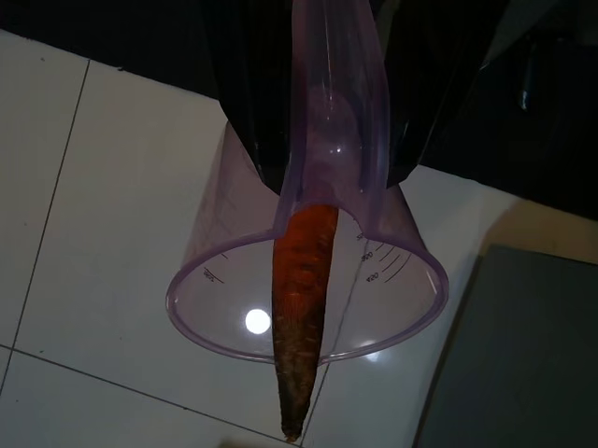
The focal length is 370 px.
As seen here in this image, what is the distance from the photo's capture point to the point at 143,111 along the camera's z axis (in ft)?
2.172

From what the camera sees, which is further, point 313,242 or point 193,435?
point 193,435

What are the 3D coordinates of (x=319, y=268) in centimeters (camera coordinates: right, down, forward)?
(0.6, 1.1, 10.7)

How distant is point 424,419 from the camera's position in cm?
74.6

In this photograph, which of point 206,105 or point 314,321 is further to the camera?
point 206,105

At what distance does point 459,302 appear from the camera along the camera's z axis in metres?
0.712

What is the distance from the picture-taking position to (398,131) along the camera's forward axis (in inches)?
3.08

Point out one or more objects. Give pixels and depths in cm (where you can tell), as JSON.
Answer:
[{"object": "clear purple measuring cup", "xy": [392, 281]}, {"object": "orange carrot", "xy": [304, 281], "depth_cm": 10.8}]

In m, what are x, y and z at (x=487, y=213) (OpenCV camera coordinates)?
(0.350, -0.034, 0.687)

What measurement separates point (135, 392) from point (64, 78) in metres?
0.600

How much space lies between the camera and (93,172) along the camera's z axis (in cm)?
67.8

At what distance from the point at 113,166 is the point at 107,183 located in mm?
33

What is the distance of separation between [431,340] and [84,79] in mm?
805

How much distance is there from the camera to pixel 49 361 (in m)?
0.727

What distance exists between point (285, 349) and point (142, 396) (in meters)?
0.733

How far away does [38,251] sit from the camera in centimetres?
70.3

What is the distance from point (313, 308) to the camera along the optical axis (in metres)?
0.112
